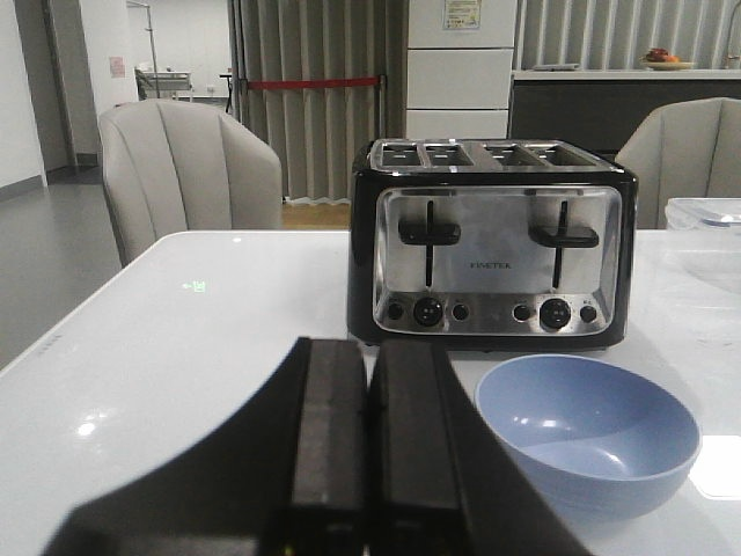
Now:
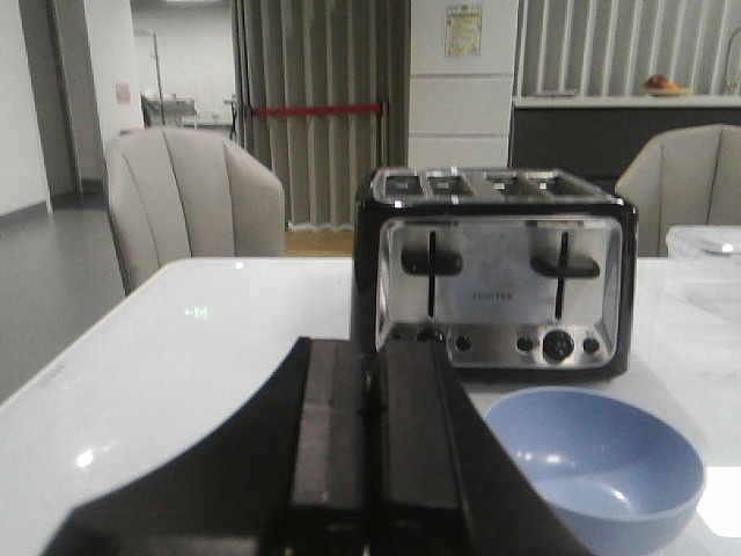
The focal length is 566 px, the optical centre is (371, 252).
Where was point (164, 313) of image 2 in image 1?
[162, 284]
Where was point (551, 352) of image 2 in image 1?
[548, 321]
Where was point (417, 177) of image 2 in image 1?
[415, 147]
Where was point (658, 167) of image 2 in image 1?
[658, 140]
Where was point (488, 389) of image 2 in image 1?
[485, 357]
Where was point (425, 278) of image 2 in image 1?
[422, 248]
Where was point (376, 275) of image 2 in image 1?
[373, 245]
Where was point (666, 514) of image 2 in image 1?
[659, 477]
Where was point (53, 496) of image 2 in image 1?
[53, 462]
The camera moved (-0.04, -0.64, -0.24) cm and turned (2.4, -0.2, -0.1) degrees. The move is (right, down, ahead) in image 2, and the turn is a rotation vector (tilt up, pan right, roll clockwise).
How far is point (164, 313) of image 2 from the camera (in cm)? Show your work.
In image 1: (162, 284)
Lens distortion: small
Without the rotation = (162, 284) rotated by (-2.4, 0.2, 0.1) degrees = (163, 307)
Shift in y = 307 - 313 = -6 px, too small to triangulate
Depth ≈ 71.7 cm
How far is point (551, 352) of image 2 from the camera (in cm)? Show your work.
In image 1: (548, 321)
Lens distortion: small
Without the rotation = (548, 321) rotated by (-2.4, 0.2, 0.1) degrees = (551, 346)
Shift in y = 346 - 352 = -6 px, too small to triangulate
Depth ≈ 51.6 cm
